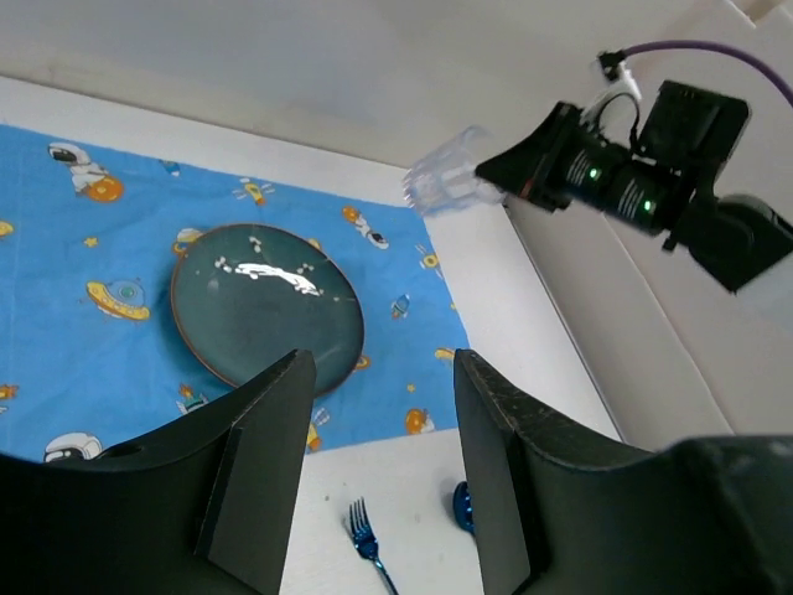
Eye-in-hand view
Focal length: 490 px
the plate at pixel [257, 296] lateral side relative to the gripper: Left.
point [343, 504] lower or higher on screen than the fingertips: Lower.
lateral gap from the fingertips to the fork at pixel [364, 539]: Left: 0.028 meters.
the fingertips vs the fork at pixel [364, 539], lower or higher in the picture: Higher.
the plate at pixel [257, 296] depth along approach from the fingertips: 0.260 meters.
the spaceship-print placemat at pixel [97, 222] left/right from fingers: Left: 0.291 meters.
